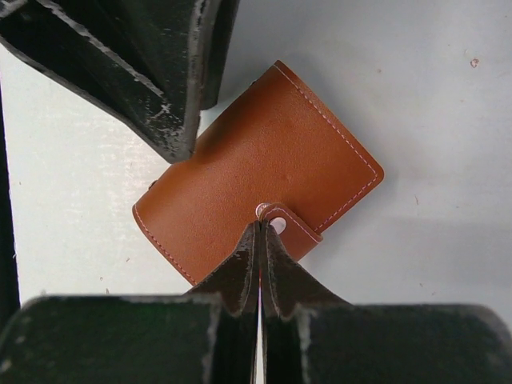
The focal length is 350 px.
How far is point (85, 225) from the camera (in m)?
0.197
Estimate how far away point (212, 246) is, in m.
0.163
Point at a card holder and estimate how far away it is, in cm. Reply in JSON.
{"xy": [281, 168], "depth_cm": 15.6}
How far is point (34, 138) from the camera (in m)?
0.189
